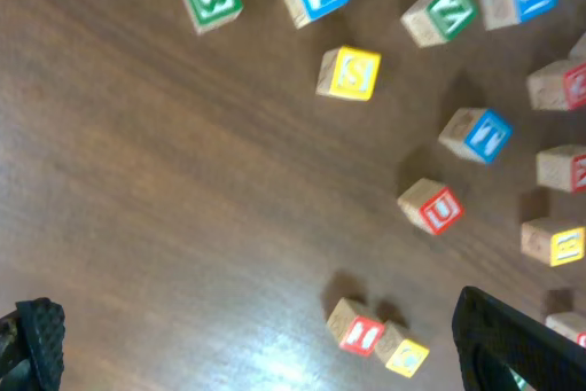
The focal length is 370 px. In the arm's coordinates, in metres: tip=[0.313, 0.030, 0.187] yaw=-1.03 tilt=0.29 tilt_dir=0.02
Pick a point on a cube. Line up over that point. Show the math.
Cube: pixel (350, 65)
Going straight down, the gripper lands at: (208, 176)
Gap right in the image ≈ 0.095 m
Gap up in the image ≈ 0.082 m
Image right, in the arm's axes = (cos(yaw), sin(yaw)) = (cos(-1.03), sin(-1.03)) = (0.515, -0.857)
Image up, in the arm's axes = (-sin(yaw), cos(yaw)) = (0.857, 0.515)
Move = gap right × image right + gap up × image up = 0.095 × (0.515, -0.857) + 0.082 × (0.857, 0.515) = (0.119, -0.039) m
New position = tip + move = (0.313, 0.030) + (0.119, -0.039) = (0.432, -0.009) m
Length of the move = √(0.119² + (-0.039)²) = 0.125 m
Lined up before moving (within 0.02 m)? 0.125 ≥ 0.02, so no
